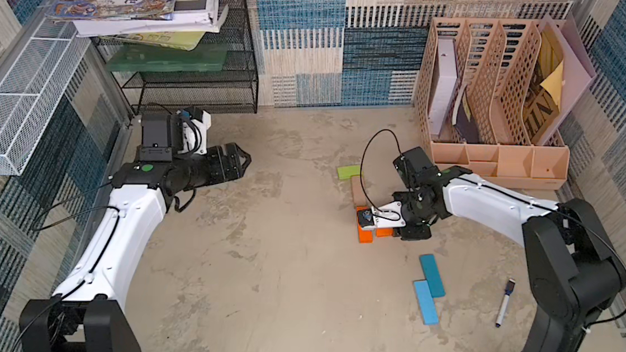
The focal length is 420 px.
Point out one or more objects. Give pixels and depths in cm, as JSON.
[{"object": "black wire mesh shelf", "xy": [212, 69], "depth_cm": 96.1}, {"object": "dark notebook in organizer", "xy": [469, 132], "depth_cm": 111.8}, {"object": "white wire mesh basket", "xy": [1, 141], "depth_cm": 71.1}, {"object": "green folder on shelf", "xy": [140, 57], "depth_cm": 99.5}, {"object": "yellow paper in organizer", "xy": [553, 84], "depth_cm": 92.2}]
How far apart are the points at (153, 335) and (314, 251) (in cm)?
36.7
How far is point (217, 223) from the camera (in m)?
1.005
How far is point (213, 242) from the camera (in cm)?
97.3
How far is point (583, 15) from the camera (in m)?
1.008
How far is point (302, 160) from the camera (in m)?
1.126
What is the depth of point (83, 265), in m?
0.470
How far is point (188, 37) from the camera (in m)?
0.844
